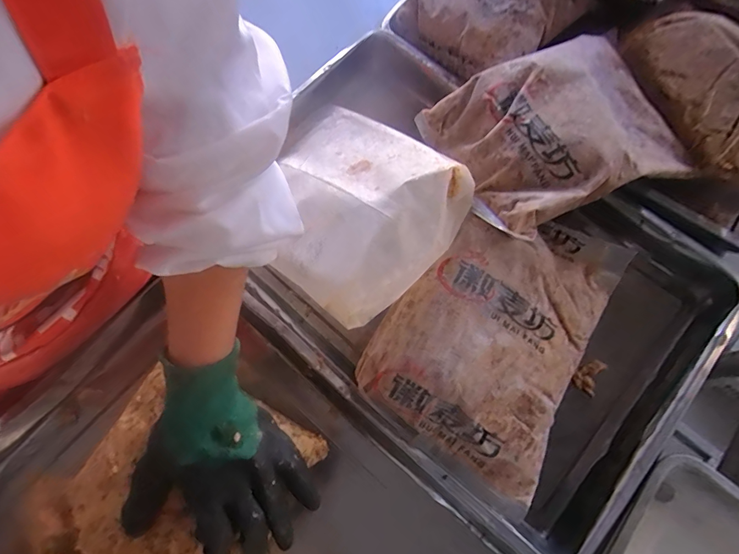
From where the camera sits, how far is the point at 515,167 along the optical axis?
44.1 cm

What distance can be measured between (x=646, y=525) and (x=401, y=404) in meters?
0.32

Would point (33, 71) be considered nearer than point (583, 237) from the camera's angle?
Yes

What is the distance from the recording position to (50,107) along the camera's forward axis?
16.5 cm

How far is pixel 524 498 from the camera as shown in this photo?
40.6 centimetres

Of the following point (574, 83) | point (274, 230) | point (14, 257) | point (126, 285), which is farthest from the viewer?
point (574, 83)

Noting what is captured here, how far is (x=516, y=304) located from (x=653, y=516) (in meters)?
0.30

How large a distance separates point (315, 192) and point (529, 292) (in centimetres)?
24.8

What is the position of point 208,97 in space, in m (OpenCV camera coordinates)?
(-0.092, -0.103, 0.241)

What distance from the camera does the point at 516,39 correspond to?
561mm

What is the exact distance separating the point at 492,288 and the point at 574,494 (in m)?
0.23

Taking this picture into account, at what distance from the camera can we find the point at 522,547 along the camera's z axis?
392 mm

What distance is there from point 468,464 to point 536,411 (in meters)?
0.09

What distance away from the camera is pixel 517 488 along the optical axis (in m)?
0.41

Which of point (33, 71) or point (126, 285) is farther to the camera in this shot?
point (126, 285)

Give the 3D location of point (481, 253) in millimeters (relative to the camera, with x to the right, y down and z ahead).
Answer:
(119, -25, 446)

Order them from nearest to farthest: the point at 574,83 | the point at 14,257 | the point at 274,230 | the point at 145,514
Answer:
the point at 14,257 → the point at 274,230 → the point at 145,514 → the point at 574,83

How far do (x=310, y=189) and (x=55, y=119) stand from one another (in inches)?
11.45

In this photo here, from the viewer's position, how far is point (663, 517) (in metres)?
0.48

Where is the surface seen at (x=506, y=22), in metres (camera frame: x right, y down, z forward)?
(0.185, -0.343, 0.569)

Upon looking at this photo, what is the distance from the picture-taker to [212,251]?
0.30 m

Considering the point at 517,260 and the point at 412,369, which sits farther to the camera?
the point at 517,260

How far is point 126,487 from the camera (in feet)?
1.28
